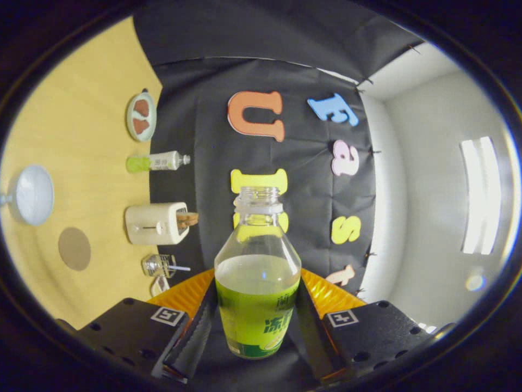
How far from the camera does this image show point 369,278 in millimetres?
1086

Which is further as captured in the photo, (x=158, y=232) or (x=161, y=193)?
(x=161, y=193)

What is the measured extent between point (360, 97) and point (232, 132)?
3.322 ft

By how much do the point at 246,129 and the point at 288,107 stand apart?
10.91 inches

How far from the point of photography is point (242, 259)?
10.1 centimetres

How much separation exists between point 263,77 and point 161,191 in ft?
2.68

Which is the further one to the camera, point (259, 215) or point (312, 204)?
point (312, 204)

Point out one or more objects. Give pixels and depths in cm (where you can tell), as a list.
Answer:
- light wooden desk (70, 137)
- small handle (6, 198)
- flat round brown coaster (74, 249)
- small clear glass jar (158, 265)
- green-and-white tube (157, 162): 43.4 cm

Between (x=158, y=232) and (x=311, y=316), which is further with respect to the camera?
(x=158, y=232)

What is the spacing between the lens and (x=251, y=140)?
2.490 feet

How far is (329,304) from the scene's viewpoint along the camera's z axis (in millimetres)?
79

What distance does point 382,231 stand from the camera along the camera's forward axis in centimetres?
106.2

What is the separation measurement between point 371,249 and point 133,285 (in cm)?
136.1

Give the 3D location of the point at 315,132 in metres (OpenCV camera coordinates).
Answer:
(0.294, -0.389, 0.856)

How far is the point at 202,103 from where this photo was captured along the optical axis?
2.150 ft

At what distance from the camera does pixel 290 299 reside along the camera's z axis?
98 millimetres

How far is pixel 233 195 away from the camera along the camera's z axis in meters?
0.76

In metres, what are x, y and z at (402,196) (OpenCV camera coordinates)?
(1.141, -0.011, 1.071)
